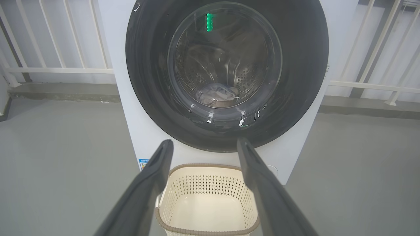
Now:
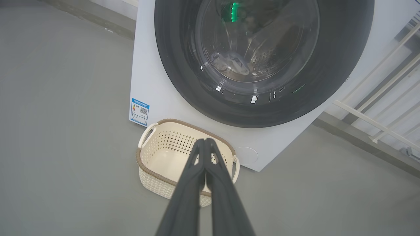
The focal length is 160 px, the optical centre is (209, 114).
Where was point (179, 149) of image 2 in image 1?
[197, 191]
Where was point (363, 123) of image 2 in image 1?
[372, 91]
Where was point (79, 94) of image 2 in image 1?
[91, 170]
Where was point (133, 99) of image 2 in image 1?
[140, 160]
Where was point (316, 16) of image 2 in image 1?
[270, 28]
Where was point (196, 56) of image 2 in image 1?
[181, 104]
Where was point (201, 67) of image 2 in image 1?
[189, 110]
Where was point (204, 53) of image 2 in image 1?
[188, 97]
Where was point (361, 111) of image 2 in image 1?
[364, 81]
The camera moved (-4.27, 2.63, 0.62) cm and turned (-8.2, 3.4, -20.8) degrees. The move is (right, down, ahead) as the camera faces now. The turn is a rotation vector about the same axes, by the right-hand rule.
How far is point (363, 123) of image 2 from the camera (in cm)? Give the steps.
In image 1: (372, 91)
Lens distortion: too large to triangulate
Depth by eye ≈ 134.7 cm
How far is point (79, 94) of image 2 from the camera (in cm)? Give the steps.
In image 1: (91, 170)
Lens distortion: too large to triangulate
Depth by eye ≈ 62.0 cm
